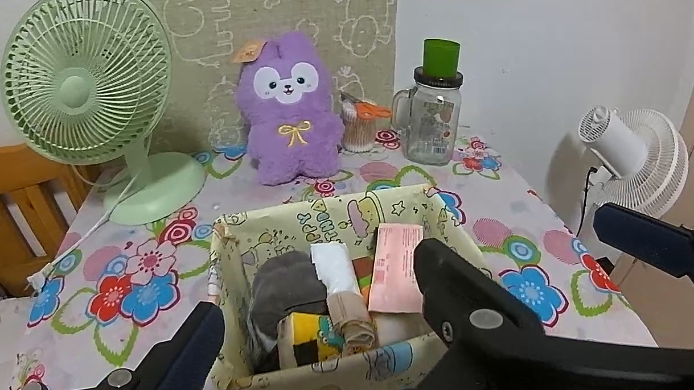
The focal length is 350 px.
<question>Would a sticker reading 'bigger of the pair' be misplaced if it went on the green lid rather than the purple plush toy?
(a) no (b) yes</question>
<answer>(b)</answer>
<question>In a re-render with exponential distance fog, which would show stronger contrast, the green lid or the green desk fan?
(a) the green lid (b) the green desk fan</question>
<answer>(b)</answer>
<question>In a Ken Burns effect going from the green desk fan to the green lid, does the view drift right or left?
(a) right (b) left</question>
<answer>(a)</answer>
<question>If someone said the green desk fan is nearer the camera than the purple plush toy, would they be wrong or right?
(a) right (b) wrong</question>
<answer>(a)</answer>
<question>If this image had been mistakenly mirrored left-to-right, on which side of the purple plush toy would the pink packet at x=395, y=291 appear, left or right?
(a) left (b) right</question>
<answer>(a)</answer>
<question>Rebuilding this photo as paper cutout layers, should the pink packet at x=395, y=291 be placed in front of the purple plush toy?
(a) no (b) yes</question>
<answer>(b)</answer>
